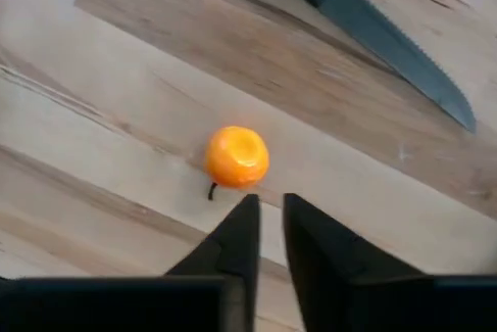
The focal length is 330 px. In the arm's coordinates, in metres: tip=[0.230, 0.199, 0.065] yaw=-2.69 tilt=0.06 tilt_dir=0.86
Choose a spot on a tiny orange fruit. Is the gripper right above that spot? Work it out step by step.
Tiny orange fruit: pixel (238, 156)
Going straight down, the gripper lands at: (272, 131)
Offset right in the image ≈ -0.016 m
Offset up in the image ≈ -0.003 m
Image right, in the arm's axes = (cos(yaw), sin(yaw)) = (cos(-2.69), sin(-2.69)) = (-0.900, -0.436)
Image up, in the arm's axes = (-sin(yaw), cos(yaw)) = (0.436, -0.900)
Move = offset right * image right + offset up * image up = -0.016 * (-0.900, -0.436) + (-0.003) * (0.436, -0.900) = (0.013, 0.010) m
Goal = tip + move = (0.230, 0.199) + (0.013, 0.010) = (0.243, 0.209) m
Distance to move = sqrt(0.013^2 + 0.010^2) = 0.016 m
Lined up (within 0.02 m)? 0.016 < 0.02, so yes
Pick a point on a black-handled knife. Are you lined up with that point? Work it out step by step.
Black-handled knife: pixel (371, 26)
Going straight down, the gripper lands at: (272, 131)
Offset right in the image ≈ 0.044 m
Offset up in the image ≈ 0.054 m
Image right, in the arm's axes = (cos(yaw), sin(yaw)) = (cos(-2.69), sin(-2.69)) = (-0.900, -0.436)
Image up, in the arm's axes = (-sin(yaw), cos(yaw)) = (0.436, -0.900)
Move = offset right * image right + offset up * image up = 0.044 * (-0.900, -0.436) + 0.054 * (0.436, -0.900) = (-0.016, -0.068) m
Goal = tip + move = (0.230, 0.199) + (-0.016, -0.068) = (0.214, 0.131) m
Distance to move = sqrt((-0.016)^2 + (-0.068)^2) = 0.070 m
Lined up (within 0.02 m)? 0.070 >= 0.02, so no
